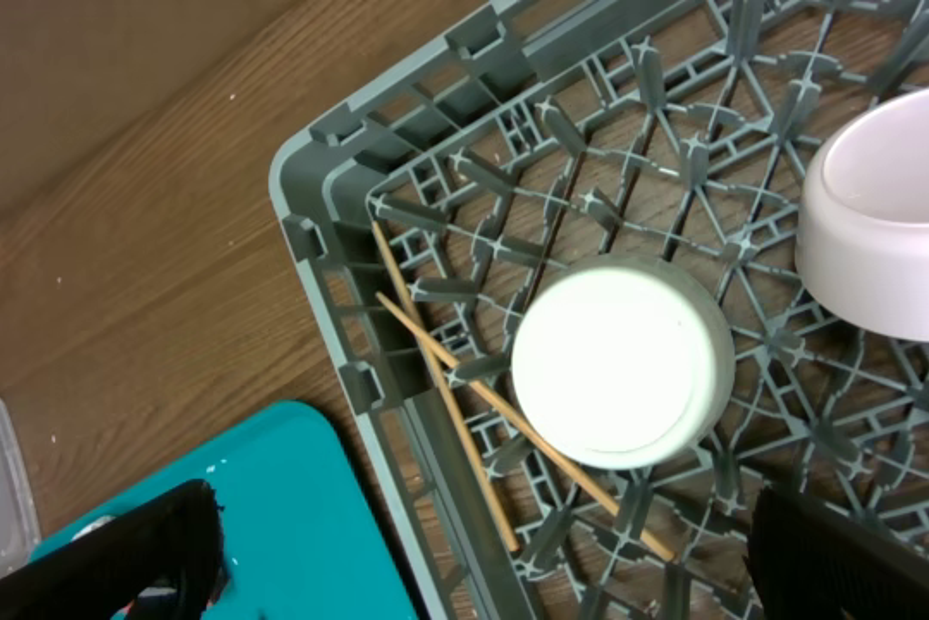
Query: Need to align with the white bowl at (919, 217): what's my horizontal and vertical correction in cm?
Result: 16 centimetres right, then 2 centimetres up
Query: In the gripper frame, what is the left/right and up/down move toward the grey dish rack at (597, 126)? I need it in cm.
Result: 7 centimetres right, then 3 centimetres up
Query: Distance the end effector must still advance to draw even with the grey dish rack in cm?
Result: 30 centimetres
